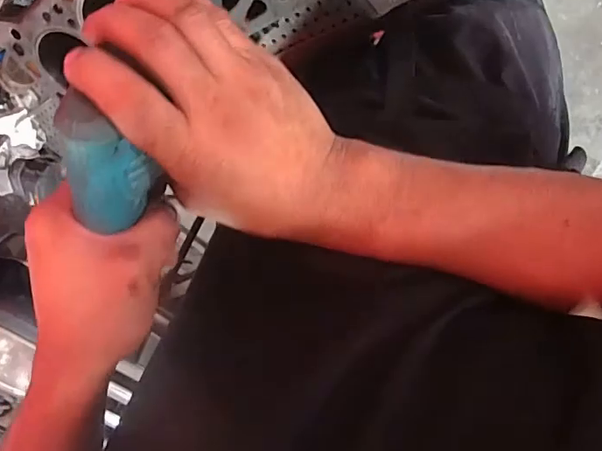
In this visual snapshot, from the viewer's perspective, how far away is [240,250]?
0.31 metres

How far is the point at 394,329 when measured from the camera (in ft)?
0.81

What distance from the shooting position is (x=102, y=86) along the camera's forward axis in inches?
7.98

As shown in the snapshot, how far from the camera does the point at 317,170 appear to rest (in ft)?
0.87

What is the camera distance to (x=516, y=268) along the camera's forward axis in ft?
0.87

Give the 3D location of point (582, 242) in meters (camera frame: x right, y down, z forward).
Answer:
(0.150, 0.015, 0.259)

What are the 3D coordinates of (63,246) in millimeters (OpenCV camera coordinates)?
(-114, 13, 245)

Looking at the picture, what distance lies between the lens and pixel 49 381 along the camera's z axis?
24.8 cm

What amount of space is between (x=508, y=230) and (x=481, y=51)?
253 mm

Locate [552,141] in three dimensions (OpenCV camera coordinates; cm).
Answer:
(22.0, -6.3, 42.7)

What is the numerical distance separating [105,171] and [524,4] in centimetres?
48.0

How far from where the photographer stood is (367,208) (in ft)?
0.88

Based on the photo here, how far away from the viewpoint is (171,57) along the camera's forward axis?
0.706 ft

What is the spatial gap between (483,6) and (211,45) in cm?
37.5

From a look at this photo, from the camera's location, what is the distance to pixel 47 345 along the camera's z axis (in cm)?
24.9
